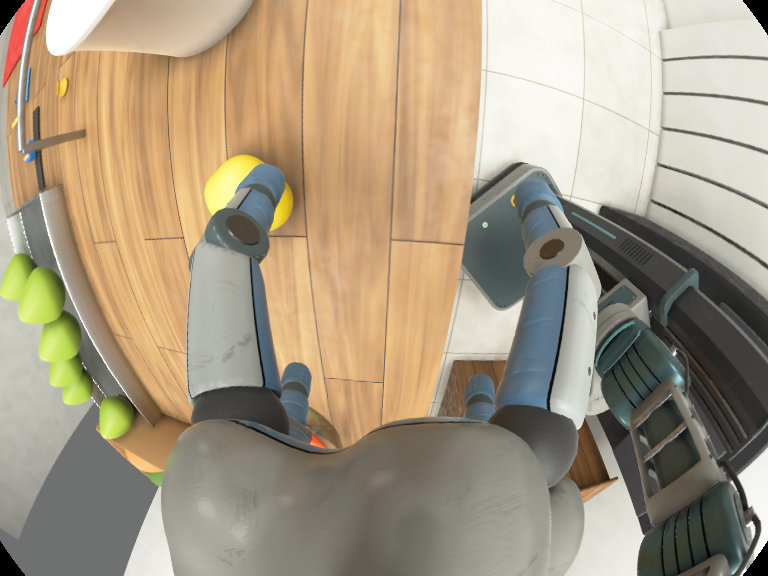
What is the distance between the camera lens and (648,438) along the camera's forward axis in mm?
175

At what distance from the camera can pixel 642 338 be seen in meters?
0.253

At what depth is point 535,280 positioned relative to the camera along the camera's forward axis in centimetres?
6.9

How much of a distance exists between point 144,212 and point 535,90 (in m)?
1.409

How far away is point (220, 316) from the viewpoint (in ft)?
0.177

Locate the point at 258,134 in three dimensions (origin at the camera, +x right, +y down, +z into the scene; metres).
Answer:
(-0.171, -0.209, 0.311)

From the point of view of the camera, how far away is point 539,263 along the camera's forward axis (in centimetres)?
7.2

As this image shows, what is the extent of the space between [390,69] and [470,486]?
376 millimetres

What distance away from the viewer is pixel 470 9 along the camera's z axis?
0.688 ft

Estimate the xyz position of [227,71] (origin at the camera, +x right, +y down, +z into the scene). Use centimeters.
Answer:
(-21.9, -30.3, 26.0)

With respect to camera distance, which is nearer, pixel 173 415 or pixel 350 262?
pixel 350 262

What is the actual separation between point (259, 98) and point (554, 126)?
48.43 inches

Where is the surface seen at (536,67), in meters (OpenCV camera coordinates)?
(0.664, -0.960, 0.804)

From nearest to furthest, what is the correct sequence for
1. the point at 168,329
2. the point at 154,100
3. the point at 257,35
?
the point at 257,35 → the point at 154,100 → the point at 168,329

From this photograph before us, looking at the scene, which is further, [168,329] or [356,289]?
[168,329]

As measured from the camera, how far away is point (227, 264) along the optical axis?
63mm

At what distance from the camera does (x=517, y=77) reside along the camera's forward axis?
0.846 metres

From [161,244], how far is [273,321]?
0.272 m

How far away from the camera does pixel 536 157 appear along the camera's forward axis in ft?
3.343

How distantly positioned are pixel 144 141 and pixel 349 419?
2.369 feet

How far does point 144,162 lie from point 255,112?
248 millimetres

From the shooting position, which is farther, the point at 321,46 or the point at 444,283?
the point at 444,283

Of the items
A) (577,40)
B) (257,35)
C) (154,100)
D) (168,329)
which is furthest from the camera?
(577,40)
